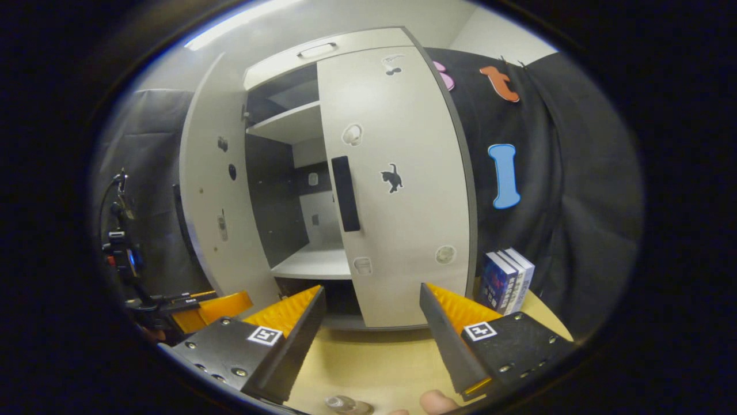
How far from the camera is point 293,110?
0.37 metres

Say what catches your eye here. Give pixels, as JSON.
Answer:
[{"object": "ceiling light strip", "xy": [236, 20]}, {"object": "bottle", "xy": [345, 404]}]

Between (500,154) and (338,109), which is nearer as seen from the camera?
(338,109)

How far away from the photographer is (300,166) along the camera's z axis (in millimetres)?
670

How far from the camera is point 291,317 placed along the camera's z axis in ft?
0.30

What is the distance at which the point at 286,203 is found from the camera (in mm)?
600

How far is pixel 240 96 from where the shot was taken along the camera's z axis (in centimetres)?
31.9

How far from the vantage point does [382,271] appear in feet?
1.30

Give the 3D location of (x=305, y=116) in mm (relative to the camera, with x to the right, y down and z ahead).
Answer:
(-170, -286, 410)

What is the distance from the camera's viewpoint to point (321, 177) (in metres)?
0.68

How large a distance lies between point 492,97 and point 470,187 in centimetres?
63.7

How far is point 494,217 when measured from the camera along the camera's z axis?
2.104ft

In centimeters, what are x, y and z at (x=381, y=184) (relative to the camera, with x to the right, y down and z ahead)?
(2.4, -6.0, 35.3)

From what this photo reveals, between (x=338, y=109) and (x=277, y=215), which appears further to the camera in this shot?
(x=277, y=215)

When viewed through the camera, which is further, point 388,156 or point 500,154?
point 500,154

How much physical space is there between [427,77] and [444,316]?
17.81 inches

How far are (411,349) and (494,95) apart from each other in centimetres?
112.3

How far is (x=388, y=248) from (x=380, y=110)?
1.071 ft
